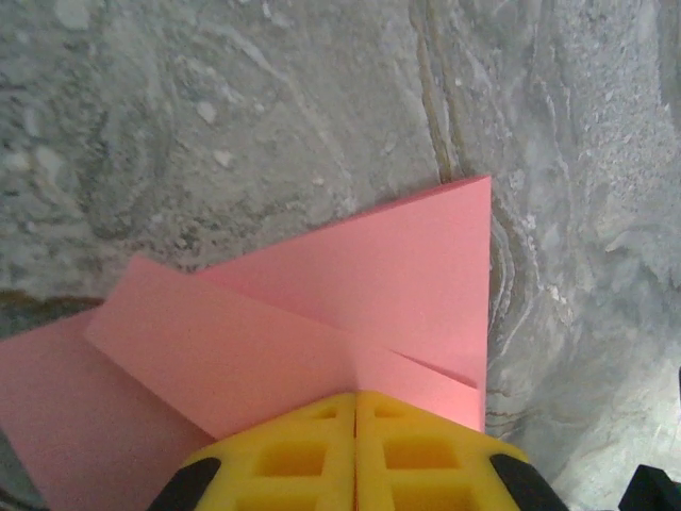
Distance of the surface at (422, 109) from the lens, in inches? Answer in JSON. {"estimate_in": 3.3}
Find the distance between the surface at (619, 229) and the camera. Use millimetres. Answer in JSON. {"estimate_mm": 155}
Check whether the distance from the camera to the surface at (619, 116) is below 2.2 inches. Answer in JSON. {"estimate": false}
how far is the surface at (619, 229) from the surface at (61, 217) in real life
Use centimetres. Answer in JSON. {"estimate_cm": 17.3}
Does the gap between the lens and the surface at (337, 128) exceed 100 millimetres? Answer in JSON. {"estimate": false}
